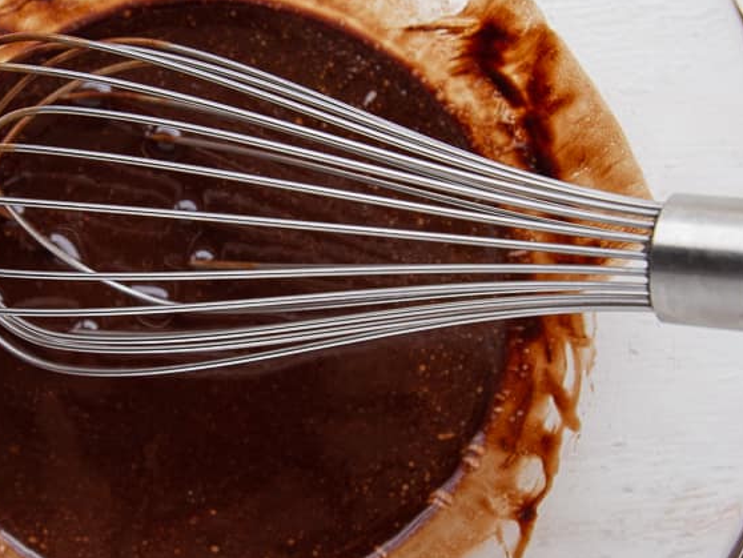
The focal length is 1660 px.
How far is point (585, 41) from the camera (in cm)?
35.2
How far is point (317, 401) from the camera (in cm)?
36.7
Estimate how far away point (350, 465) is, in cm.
37.1
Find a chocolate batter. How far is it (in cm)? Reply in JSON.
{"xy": [254, 445], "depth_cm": 36.7}
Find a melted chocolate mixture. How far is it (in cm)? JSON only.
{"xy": [211, 430], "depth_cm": 36.7}
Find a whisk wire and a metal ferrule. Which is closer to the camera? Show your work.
Whisk wire: pixel (219, 155), depth ≈ 36.7 cm
Metal ferrule: pixel (705, 260), depth ≈ 27.0 cm
Comparison: 27.0 < 36.7
Closer to the camera: metal ferrule
